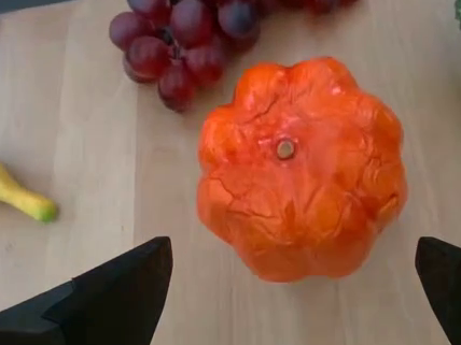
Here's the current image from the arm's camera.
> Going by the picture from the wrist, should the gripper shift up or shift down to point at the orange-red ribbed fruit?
Shift up, then it points at the orange-red ribbed fruit.
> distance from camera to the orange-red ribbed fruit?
Maybe 10.6 cm.
